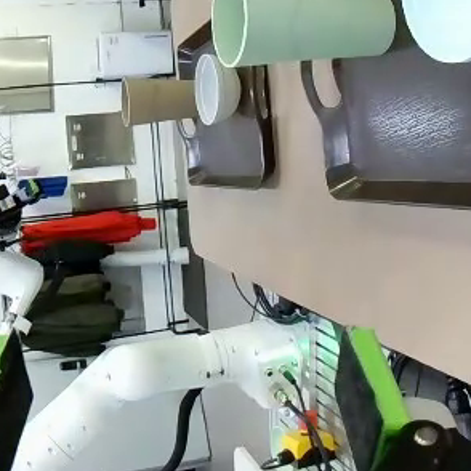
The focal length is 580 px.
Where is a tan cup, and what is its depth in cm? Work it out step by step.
Position in the image: (148, 100)
Opposite edges: (159, 79), (159, 120)
Apparent size = 120 - 79 = 41 px
True size: about 7.3 cm
Distance from the camera = focal length * true size / apparent size = 580 * 7.3 / 41 = 103.3 cm
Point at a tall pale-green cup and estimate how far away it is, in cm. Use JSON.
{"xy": [271, 20], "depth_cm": 46.2}
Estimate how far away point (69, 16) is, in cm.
510.8
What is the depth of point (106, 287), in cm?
507.6
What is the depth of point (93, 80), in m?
5.17
